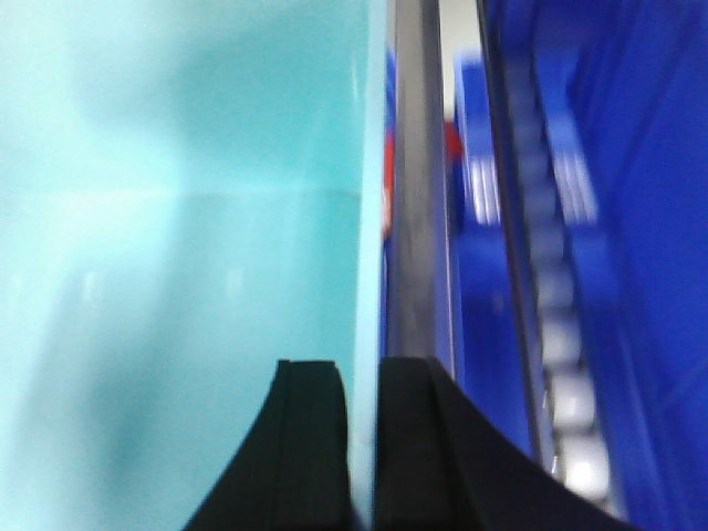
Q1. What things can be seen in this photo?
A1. Dark gripper fingers, a pale teal container, blurry blue items

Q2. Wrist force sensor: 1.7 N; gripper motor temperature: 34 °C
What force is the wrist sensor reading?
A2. 1.7 N

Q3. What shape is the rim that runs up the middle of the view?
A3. Long, narrow and nearly straight

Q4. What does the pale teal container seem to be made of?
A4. Plastic

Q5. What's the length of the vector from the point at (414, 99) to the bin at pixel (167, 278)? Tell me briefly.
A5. Somewhere around 28 centimeters.

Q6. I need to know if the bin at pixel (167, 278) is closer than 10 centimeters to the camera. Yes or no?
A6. no

